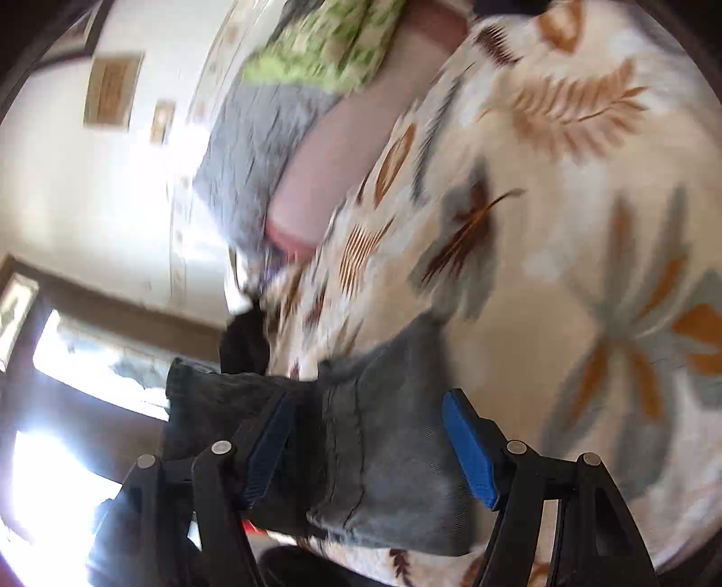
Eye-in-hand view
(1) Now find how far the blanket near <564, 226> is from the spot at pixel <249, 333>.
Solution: ~880 millimetres
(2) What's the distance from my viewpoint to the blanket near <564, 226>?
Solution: ~145 millimetres
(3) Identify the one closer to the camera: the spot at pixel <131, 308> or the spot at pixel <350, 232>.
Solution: the spot at pixel <350, 232>
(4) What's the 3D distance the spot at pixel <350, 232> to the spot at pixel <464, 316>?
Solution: ~364 millimetres
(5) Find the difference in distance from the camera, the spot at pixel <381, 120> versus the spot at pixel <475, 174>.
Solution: ~210 millimetres
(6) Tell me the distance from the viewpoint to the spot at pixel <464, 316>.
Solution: ~219 millimetres
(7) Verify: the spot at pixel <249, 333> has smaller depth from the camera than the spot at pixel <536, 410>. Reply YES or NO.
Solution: NO
